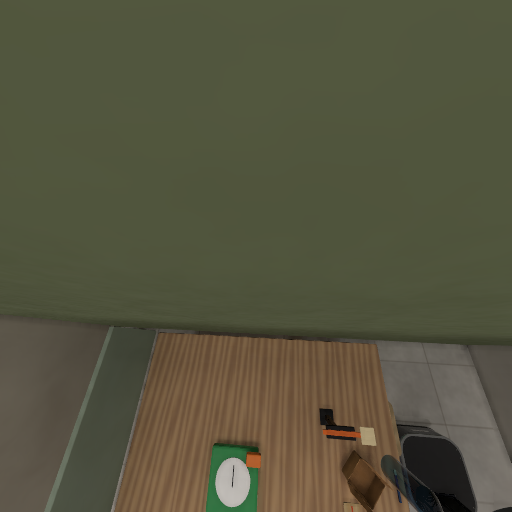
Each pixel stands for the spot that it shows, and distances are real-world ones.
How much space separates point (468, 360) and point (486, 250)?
293.7cm

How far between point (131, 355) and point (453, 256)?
5.420ft

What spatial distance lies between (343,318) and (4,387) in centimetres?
222.7

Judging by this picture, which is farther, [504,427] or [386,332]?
[504,427]

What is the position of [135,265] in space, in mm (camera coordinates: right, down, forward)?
(-148, 12, 228)

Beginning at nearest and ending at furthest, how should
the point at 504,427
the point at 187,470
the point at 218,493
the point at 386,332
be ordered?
the point at 386,332 → the point at 218,493 → the point at 187,470 → the point at 504,427

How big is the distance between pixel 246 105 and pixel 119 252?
0.641ft

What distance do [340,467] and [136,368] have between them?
4.848 feet

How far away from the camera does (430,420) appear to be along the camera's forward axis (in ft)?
5.80

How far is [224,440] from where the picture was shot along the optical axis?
1239 mm

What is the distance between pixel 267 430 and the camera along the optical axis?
4.098 feet

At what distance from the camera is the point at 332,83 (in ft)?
0.20

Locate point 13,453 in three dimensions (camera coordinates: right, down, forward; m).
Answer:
(-1.731, 1.409, 1.327)

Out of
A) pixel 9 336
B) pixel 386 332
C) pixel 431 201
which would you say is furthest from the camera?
pixel 9 336

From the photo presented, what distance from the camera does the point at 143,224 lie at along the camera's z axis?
0.14 m

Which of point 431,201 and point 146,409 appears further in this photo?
point 146,409

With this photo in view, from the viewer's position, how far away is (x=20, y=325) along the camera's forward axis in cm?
134.8

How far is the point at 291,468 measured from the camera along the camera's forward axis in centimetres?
116.6

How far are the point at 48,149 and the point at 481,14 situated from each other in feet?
0.52

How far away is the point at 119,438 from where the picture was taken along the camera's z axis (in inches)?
46.50

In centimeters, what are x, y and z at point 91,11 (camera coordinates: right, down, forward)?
(-4.3, -6.5, 4.9)

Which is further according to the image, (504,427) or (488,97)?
(504,427)

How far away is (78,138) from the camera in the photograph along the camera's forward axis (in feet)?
0.27
